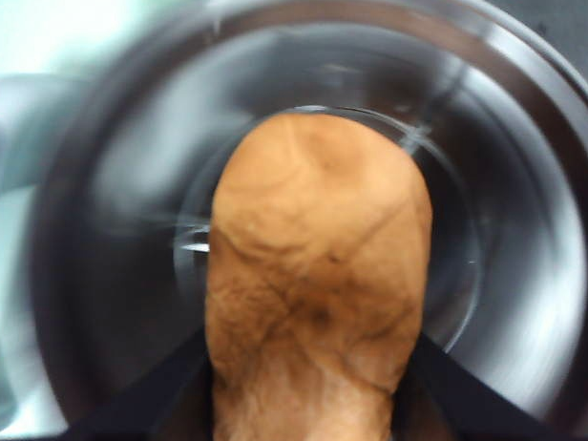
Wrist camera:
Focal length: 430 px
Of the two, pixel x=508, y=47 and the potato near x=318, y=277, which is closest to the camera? potato near x=318, y=277
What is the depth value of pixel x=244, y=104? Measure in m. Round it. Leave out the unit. 0.13
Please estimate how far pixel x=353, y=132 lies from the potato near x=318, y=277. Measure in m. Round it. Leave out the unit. 0.03
